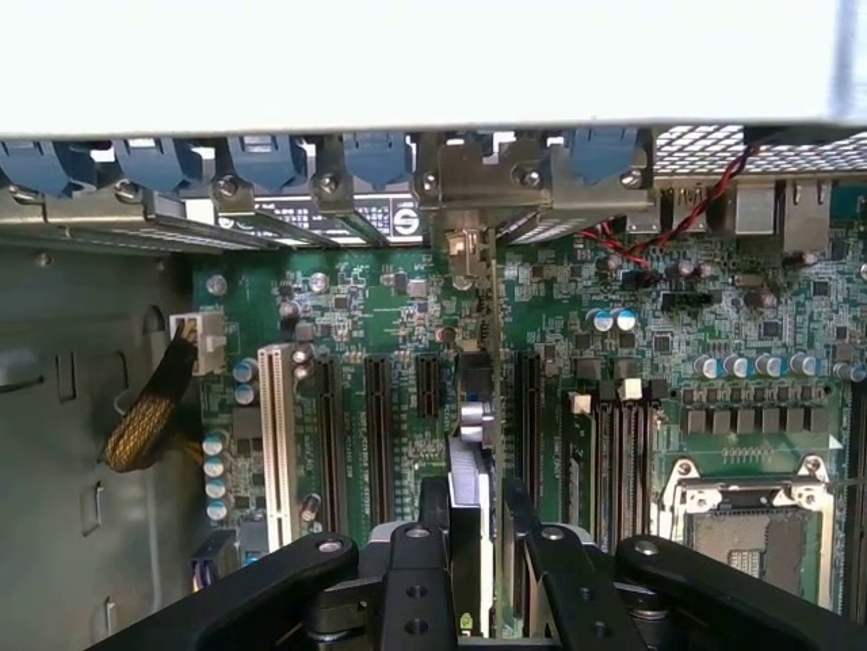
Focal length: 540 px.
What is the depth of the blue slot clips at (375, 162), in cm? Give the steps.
Actual size ≈ 1.3 cm
Endpoints: (346, 162), (413, 162)
Size in the image = 413 - 346 = 67 px
Distance = focal length · actual size / size in the image = 540 · 1.3 / 67 = 10.5 cm
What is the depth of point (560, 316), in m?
0.219
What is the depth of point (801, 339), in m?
0.221
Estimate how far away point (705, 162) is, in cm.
15.1
